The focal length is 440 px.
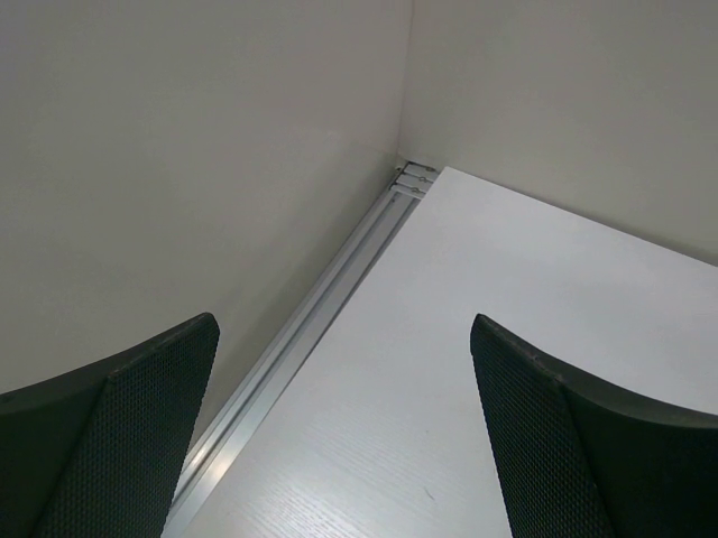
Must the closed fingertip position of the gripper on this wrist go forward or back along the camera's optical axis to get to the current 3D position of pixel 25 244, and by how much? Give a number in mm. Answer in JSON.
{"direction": "forward", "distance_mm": 94}

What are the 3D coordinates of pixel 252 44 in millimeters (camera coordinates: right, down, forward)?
(-80, -174, 332)

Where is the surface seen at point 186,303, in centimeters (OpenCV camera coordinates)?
(-15.5, 2.7, 39.7)

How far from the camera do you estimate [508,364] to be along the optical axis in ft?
0.353

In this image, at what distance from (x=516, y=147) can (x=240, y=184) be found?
0.410 metres

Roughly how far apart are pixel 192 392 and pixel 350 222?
1.771ft

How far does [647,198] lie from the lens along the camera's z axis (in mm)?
580

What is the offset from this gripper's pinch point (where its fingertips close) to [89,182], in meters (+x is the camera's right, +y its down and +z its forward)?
(-0.155, -0.071, 0.111)

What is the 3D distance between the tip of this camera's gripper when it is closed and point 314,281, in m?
0.461

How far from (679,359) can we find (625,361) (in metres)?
0.064

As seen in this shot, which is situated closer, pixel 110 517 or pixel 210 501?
pixel 110 517

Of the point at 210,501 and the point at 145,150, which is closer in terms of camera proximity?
the point at 145,150

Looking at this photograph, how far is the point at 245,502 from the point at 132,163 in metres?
0.310

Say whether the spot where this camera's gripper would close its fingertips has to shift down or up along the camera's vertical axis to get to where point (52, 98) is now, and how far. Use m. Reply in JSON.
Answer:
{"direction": "up", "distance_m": 0.106}

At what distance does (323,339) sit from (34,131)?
348 mm

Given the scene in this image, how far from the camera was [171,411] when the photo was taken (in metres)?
0.113

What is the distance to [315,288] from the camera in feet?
1.922

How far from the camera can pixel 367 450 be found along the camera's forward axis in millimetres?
434

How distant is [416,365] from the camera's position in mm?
491

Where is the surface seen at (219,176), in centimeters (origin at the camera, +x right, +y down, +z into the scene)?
(-11.5, -8.0, 36.3)

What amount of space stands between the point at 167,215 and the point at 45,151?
0.343 ft

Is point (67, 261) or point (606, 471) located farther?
point (67, 261)

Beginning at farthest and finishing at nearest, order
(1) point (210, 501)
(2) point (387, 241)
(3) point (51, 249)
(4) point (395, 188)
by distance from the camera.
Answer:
1. (4) point (395, 188)
2. (2) point (387, 241)
3. (1) point (210, 501)
4. (3) point (51, 249)

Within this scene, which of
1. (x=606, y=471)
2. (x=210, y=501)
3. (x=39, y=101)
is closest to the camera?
(x=606, y=471)

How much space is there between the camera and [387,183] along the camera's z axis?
729 millimetres

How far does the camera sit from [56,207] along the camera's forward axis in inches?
9.86

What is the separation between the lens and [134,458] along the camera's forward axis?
0.095 meters
